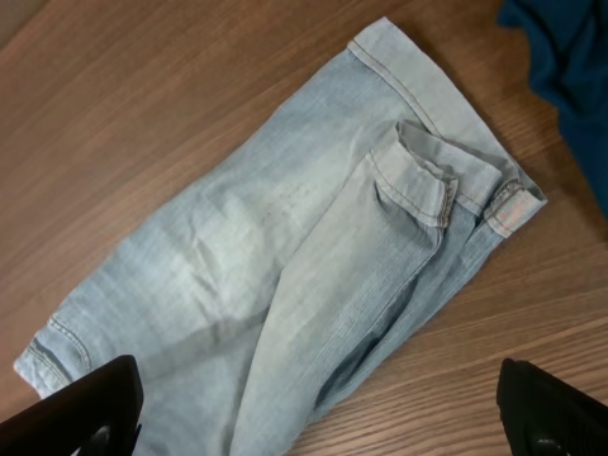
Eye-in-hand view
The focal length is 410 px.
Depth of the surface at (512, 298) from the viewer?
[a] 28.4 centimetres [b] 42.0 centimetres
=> a
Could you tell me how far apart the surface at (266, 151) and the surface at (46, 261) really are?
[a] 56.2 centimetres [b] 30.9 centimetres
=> b
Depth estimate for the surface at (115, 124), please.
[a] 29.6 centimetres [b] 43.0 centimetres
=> b
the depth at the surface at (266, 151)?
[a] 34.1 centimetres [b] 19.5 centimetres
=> a
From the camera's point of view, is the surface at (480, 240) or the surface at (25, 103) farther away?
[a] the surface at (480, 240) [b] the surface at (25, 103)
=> b
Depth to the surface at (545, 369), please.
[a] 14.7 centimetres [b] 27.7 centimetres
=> b
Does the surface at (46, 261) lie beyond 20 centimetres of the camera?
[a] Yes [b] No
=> a
